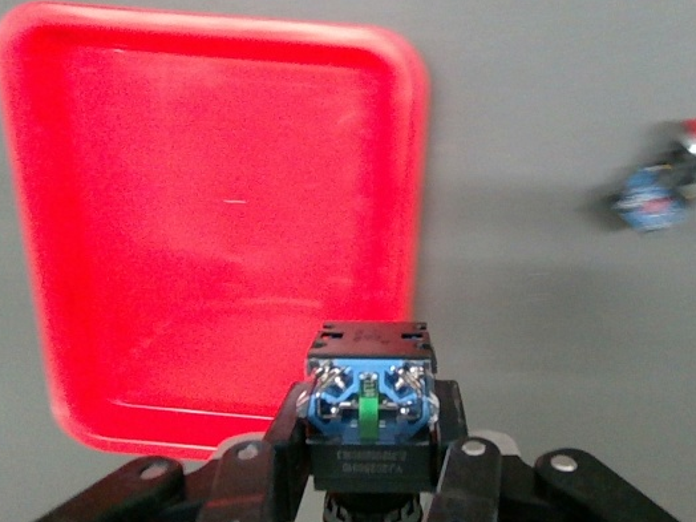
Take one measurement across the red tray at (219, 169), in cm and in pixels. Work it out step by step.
Actual size ≈ 27.4 cm
Edges: (23, 222), (415, 252)
Size in the image = √((415 - 23)² + (252 - 222)²) = 393 px
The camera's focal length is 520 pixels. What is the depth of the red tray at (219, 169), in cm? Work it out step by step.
Depth = focal length · actual size / size in the image = 520 · 27.4 / 393 = 36.3 cm
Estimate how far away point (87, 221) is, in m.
0.38
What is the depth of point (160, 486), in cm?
10.5
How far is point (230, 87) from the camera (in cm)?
34.5
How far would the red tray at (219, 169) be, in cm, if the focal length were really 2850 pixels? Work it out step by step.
Depth = focal length · actual size / size in the image = 2850 · 27.4 / 393 = 198.7 cm
